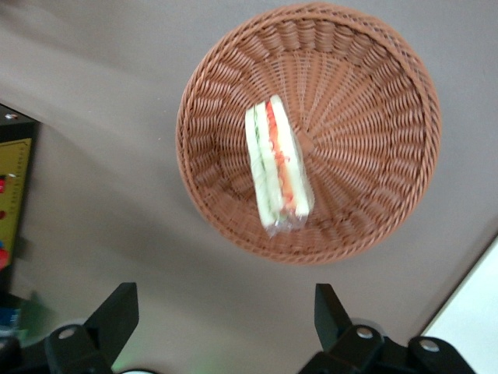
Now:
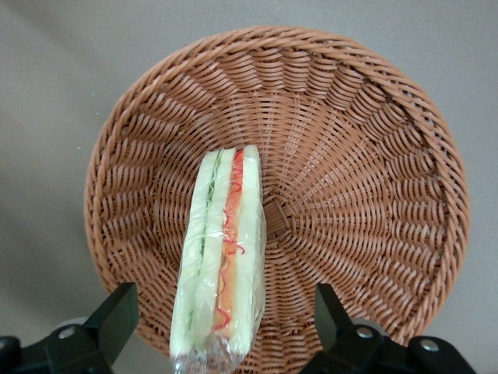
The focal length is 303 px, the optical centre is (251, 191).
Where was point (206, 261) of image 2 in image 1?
[268, 170]
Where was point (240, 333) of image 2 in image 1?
[301, 202]
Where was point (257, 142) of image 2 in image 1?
[277, 93]
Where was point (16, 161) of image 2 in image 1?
[122, 161]
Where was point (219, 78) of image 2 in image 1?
[240, 58]
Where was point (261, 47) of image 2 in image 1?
[262, 28]
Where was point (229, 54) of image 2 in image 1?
[243, 40]
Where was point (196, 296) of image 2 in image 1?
[268, 191]
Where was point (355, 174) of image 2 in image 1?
[352, 93]
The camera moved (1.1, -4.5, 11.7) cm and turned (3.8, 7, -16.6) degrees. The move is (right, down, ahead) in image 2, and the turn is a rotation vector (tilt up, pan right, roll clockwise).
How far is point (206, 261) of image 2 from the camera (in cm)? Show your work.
Same point in image 1: (268, 170)
Lens distortion: small
Corrected for the turn = (268, 170) rotated by (-3.8, -7, 16.6) degrees = (234, 190)
Shift in y = 190 − 261 = -71 px
Pixels from centre = 190 − 191 = -1 px
Depth = (focal length × move down − pixels from centre × move ahead) ÷ shift = (303 × (-4.5) − (-1) × 11.7) ÷ (-71) = (-1363.5 − (-11.7)) ÷ (-71) = -1351.8 ÷ (-71) = 19.0 cm
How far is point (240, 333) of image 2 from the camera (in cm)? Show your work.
Same point in image 1: (301, 202)
Lens distortion: small
Corrected for the turn = (301, 202) rotated by (-3.8, -7, 16.6) degrees = (256, 230)
Shift in y = 230 − 333 = -103 px
Pixels from centre = 230 − 191 = 39 px
Depth = (focal length × move down − pixels from centre × move ahead) ÷ shift = (303 × (-4.5) − 39 × 11.7) ÷ (-103) = (-1363.5 − 456.3) ÷ (-103) = -1819.8 ÷ (-103) = 17.7 cm
